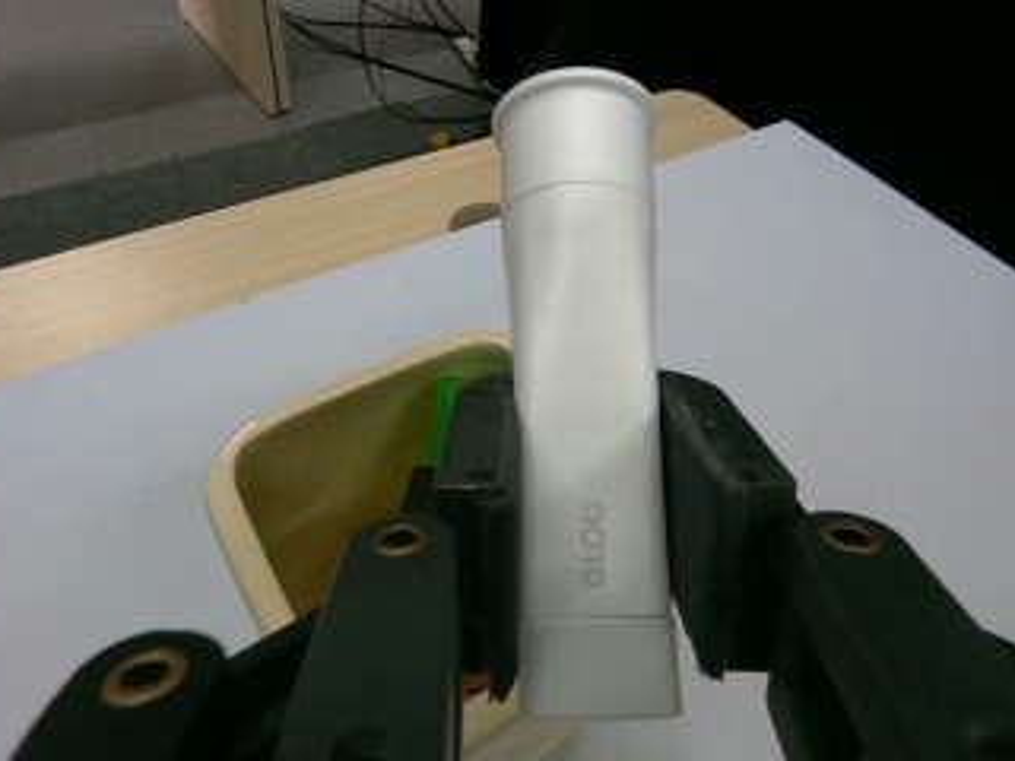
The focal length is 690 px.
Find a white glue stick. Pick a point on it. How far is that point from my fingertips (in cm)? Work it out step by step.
Where the fingertips would meet: at (585, 426), depth ≈ 11.4 cm
White glue stick: at (588, 657), depth ≈ 8.2 cm
Forward = object depth - fingertip depth = 8.2 - 11.4 = -3.2 cm
Right of the fingertips ≈ -0.2 cm
Down from the fingertips ≈ 2.6 cm
Distance = √(forward² + right² + down²) = √((-3.2)² + (-0.2)² + 2.6²) = 4.1 cm
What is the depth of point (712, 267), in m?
0.381
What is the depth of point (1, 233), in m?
1.253
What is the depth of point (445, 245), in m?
0.367
